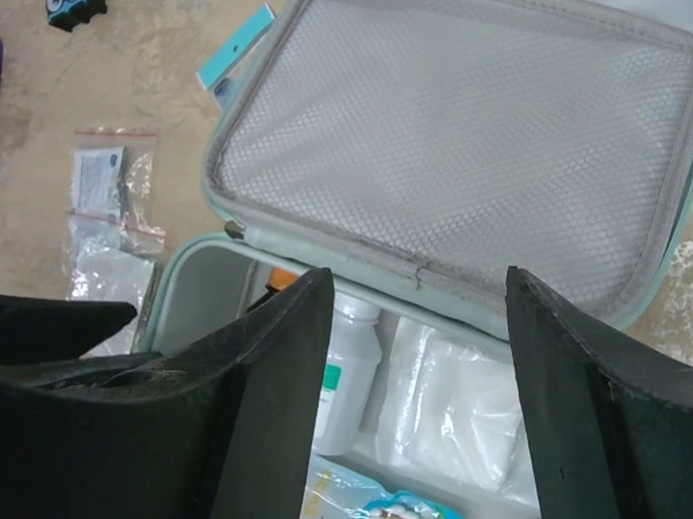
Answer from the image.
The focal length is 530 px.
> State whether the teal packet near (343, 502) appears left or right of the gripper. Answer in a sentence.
The teal packet near (343, 502) lies to the gripper's left.
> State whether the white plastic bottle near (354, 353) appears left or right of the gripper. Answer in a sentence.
The white plastic bottle near (354, 353) lies to the gripper's left.
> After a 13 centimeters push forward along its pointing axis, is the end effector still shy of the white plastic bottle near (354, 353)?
no
